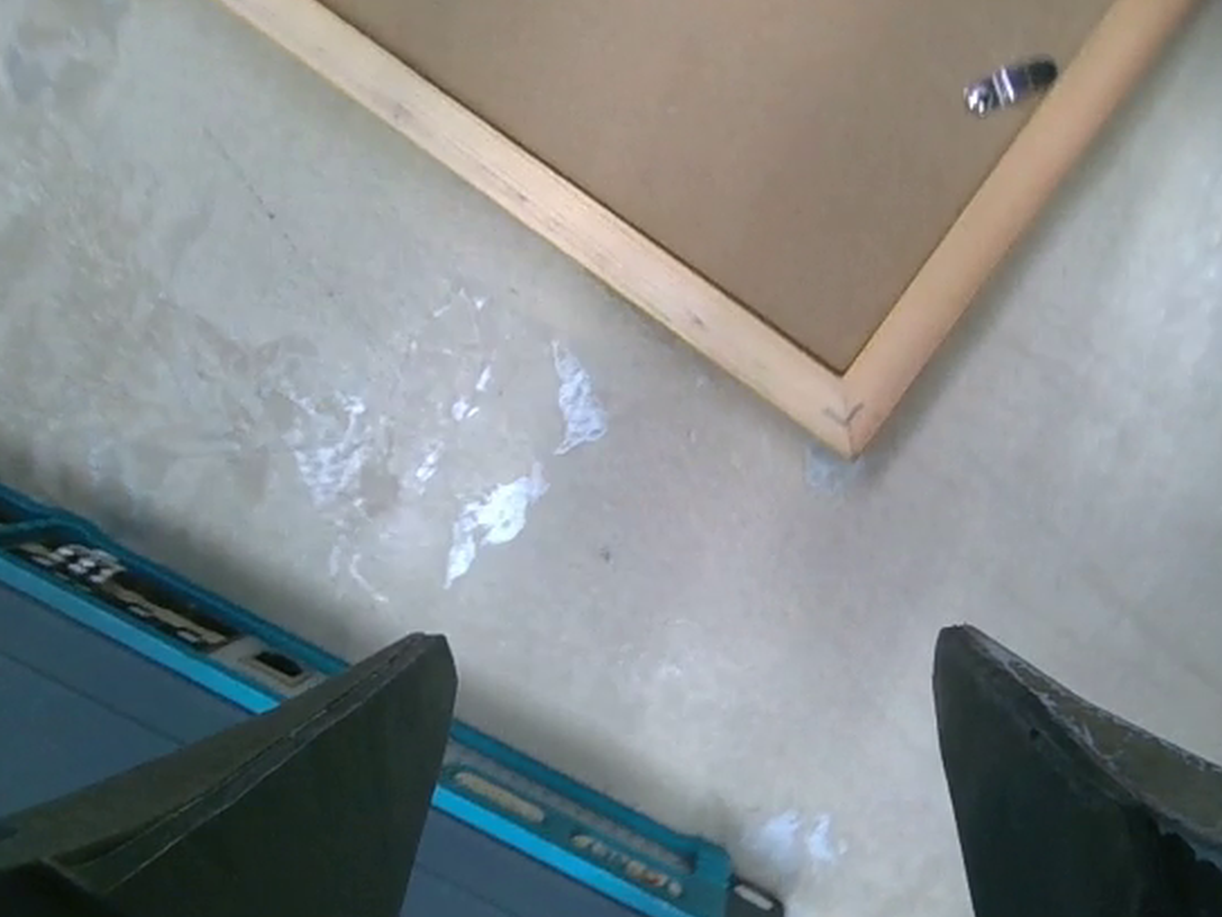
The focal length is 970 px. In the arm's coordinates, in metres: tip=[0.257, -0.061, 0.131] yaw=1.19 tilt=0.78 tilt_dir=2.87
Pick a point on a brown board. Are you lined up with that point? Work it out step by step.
Brown board: at (726, 79)
Going straight down, the gripper lands at: (759, 557)
Offset right in the picture ≈ -0.009 m
Offset up in the picture ≈ 0.127 m
Picture right, in the arm's axes = (cos(yaw), sin(yaw)) = (cos(1.19), sin(1.19)) = (0.372, 0.928)
Picture up, in the arm's axes = (-sin(yaw), cos(yaw)) = (-0.928, 0.372)
Move = offset right × picture right + offset up × picture up = -0.009 × (0.372, 0.928) + 0.127 × (-0.928, 0.372) = (-0.121, 0.039) m
New position = tip + move = (0.257, -0.061) + (-0.121, 0.039) = (0.136, -0.022) m
Distance to move = √((-0.121)² + 0.039²) = 0.127 m
Lined up (within 0.02 m)? 0.127 ≥ 0.02, so no
